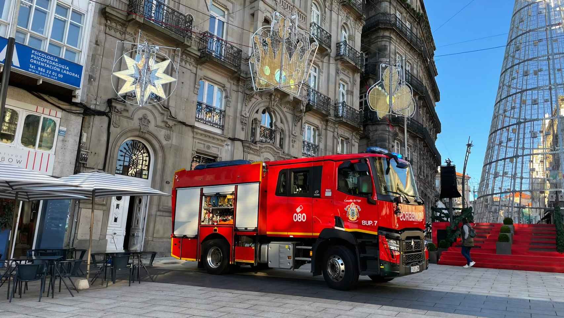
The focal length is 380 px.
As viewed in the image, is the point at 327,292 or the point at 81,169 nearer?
the point at 327,292

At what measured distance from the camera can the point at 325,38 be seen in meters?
24.8

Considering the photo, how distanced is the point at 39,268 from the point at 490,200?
2756 cm

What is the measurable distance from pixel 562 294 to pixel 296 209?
6611 millimetres

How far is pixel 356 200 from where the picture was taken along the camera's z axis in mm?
8680

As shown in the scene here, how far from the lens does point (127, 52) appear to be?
14516 mm

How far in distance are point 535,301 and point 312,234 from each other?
16.0 ft

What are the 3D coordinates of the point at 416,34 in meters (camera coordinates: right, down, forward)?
(13.27, -12.23, 37.06)

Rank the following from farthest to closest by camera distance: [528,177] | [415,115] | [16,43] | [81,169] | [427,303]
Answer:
[415,115]
[528,177]
[81,169]
[16,43]
[427,303]

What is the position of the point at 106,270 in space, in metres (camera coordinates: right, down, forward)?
(-4.54, 2.88, 9.73)

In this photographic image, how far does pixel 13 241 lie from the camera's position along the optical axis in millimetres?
11469

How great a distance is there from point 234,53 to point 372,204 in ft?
43.5

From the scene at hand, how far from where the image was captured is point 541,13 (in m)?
28.2

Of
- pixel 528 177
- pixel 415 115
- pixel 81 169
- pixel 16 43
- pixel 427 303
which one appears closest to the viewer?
pixel 427 303

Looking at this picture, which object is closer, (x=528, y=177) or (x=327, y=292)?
(x=327, y=292)

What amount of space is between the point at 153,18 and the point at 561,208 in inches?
951

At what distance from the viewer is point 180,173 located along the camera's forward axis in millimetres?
12688

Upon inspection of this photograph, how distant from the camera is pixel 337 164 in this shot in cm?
927

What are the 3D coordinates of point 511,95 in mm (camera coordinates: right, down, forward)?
(17048, -4732, 27969)

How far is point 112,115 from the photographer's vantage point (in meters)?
14.2

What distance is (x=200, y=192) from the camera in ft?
38.9

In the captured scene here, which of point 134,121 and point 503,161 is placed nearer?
point 134,121

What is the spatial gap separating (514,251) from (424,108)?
25.8 m
